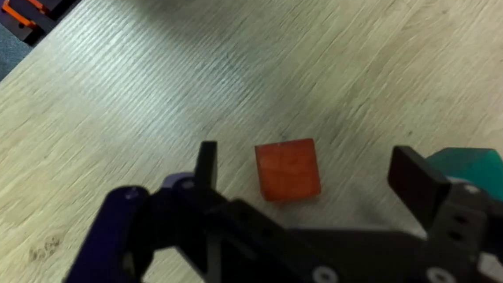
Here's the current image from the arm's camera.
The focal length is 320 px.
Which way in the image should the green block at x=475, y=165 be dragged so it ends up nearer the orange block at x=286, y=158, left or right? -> Left
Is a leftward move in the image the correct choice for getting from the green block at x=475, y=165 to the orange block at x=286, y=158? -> Yes
